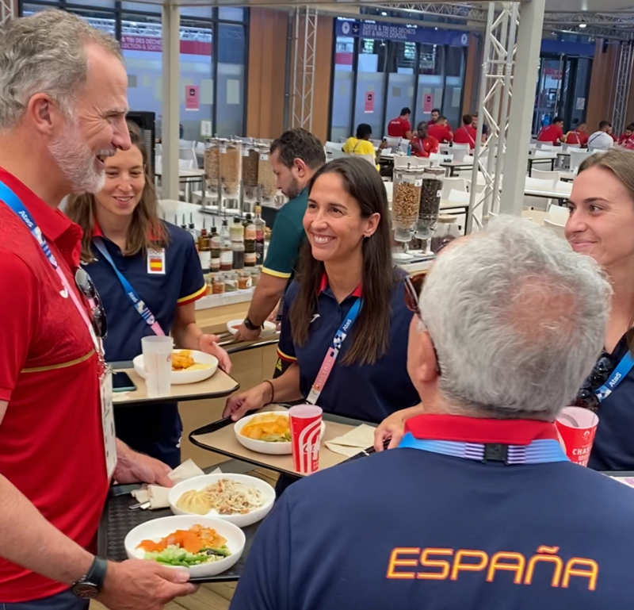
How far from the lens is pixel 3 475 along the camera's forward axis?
51.7 inches

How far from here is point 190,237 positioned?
261 cm

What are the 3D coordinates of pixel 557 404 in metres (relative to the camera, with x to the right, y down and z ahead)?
(0.29, 0.12, 0.94)

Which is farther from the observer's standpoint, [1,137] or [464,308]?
[1,137]

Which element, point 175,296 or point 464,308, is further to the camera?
point 175,296

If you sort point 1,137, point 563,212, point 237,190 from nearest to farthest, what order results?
point 1,137 < point 237,190 < point 563,212

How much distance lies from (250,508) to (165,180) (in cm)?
375

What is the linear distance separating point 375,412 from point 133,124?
125 cm

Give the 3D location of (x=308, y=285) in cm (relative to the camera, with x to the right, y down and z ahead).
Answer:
(-3, -6, 236)

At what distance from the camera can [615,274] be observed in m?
2.01

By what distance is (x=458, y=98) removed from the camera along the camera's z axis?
21453 millimetres

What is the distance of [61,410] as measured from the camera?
1.40 m

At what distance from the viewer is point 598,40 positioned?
23266 millimetres

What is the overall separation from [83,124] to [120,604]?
0.85 meters

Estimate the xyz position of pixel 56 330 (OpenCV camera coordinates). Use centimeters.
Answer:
(-44, 4, 132)

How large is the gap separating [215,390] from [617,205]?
1.21 meters

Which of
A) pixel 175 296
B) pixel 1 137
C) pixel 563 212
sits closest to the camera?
pixel 1 137

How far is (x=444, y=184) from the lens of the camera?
824cm

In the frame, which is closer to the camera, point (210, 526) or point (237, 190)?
point (210, 526)

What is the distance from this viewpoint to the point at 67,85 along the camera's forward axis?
135cm

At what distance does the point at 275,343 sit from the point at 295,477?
5.80ft

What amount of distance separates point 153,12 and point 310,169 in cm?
1140

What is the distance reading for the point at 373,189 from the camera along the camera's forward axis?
2.39 metres
